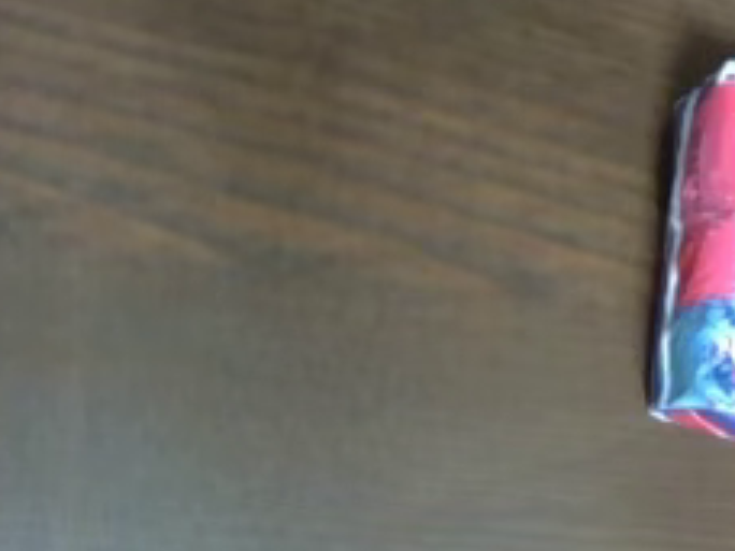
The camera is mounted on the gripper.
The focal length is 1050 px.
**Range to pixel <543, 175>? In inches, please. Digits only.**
14.5

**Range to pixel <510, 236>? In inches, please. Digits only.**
14.4

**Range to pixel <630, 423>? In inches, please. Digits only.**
14.3

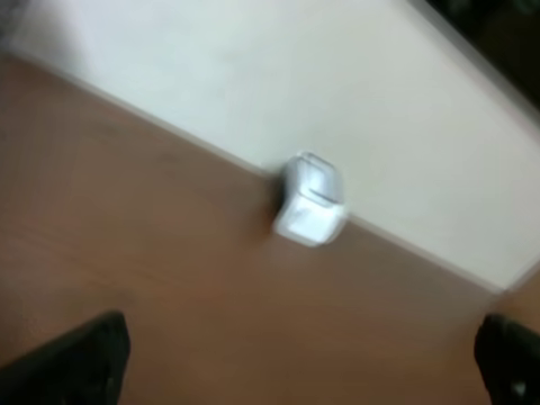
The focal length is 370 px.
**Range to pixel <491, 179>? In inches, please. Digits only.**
29.5

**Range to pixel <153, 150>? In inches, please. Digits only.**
20.3

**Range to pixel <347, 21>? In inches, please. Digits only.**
21.1

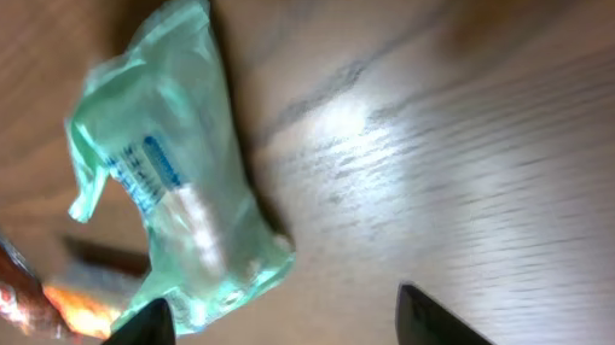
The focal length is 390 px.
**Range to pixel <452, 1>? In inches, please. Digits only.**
4.4

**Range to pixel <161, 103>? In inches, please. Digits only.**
4.8

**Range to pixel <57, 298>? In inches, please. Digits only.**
8.9

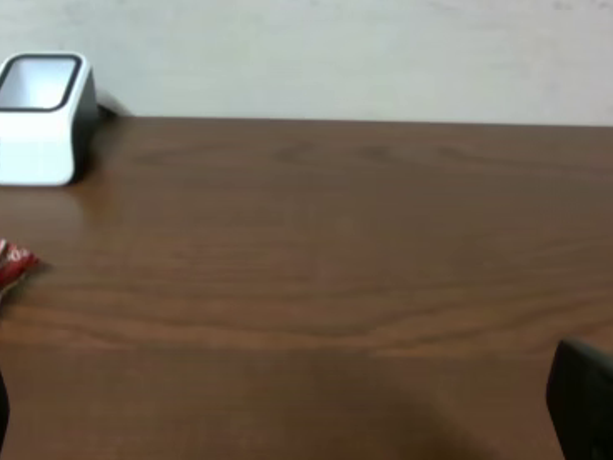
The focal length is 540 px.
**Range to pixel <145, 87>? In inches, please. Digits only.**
22.7

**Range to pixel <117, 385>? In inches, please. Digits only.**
11.6

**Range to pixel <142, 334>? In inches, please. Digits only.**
12.8

